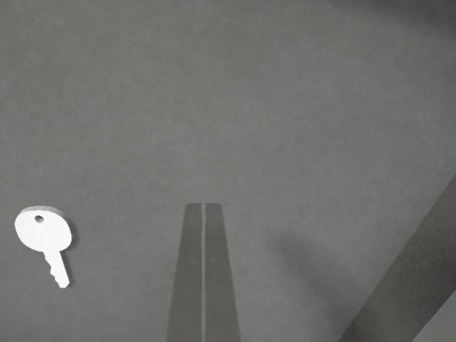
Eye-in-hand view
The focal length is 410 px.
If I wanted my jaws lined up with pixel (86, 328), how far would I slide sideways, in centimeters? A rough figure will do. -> left: 6 cm
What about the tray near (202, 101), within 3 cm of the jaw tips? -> nope
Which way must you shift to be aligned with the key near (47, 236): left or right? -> left
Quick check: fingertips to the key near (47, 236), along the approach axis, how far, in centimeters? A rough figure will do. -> 4 cm
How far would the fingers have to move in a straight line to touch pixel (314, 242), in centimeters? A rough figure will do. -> 8 cm
